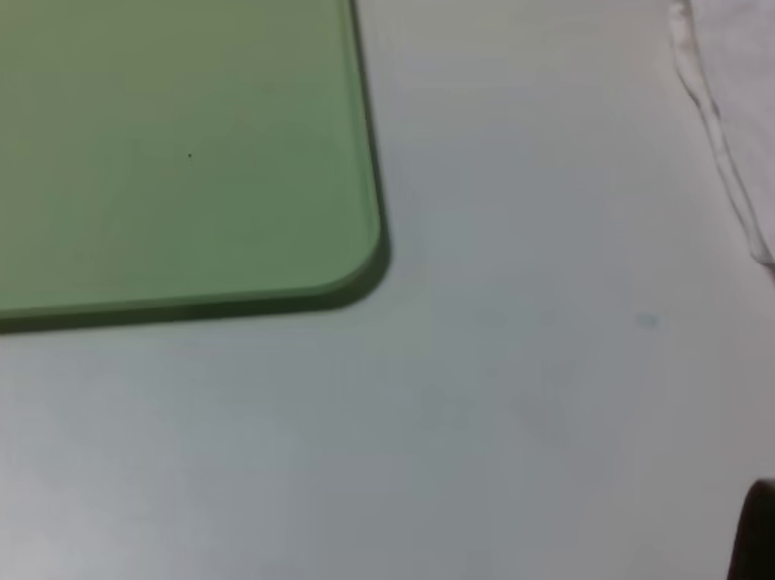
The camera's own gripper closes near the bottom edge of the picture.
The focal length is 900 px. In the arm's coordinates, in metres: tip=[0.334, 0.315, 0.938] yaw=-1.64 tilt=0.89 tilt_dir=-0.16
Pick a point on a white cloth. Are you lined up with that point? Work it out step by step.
White cloth: at (730, 21)
Going straight down, the gripper lands: below the image
Gap right in the image ≈ 0.218 m
Gap up in the image ≈ 0.314 m
Image right, in the arm's axes = (cos(yaw), sin(yaw)) = (cos(-1.64), sin(-1.64)) = (-0.069, -0.998)
Image up, in the arm's axes = (-sin(yaw), cos(yaw)) = (0.998, -0.069)
Move = gap right · image right + gap up · image up = 0.218 · (-0.069, -0.998) + 0.314 · (0.998, -0.069) = (0.298, -0.239) m
Goal = tip + move = (0.334, 0.315) + (0.298, -0.239) = (0.632, 0.076) m
Distance to move = √(0.298² + (-0.239)²) = 0.382 m
Lined up (within 0.02 m)? 0.382 ≥ 0.02, so no
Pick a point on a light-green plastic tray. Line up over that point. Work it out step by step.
Light-green plastic tray: at (66, 144)
Going straight down, the gripper lands: below the image
Gap right in the image ≈ -0.100 m
Gap up in the image ≈ 0.253 m
Image right, in the arm's axes = (cos(yaw), sin(yaw)) = (cos(-1.64), sin(-1.64)) = (-0.069, -0.998)
Image up, in the arm's axes = (-sin(yaw), cos(yaw)) = (0.998, -0.069)
Move = gap right · image right + gap up · image up = -0.100 · (-0.069, -0.998) + 0.253 · (0.998, -0.069) = (0.259, 0.082) m
Goal = tip + move = (0.334, 0.315) + (0.259, 0.082) = (0.593, 0.397) m
Distance to move = √(0.259² + 0.082²) = 0.272 m
Lined up before the move (within 0.02 m)? 0.272 ≥ 0.02, so no
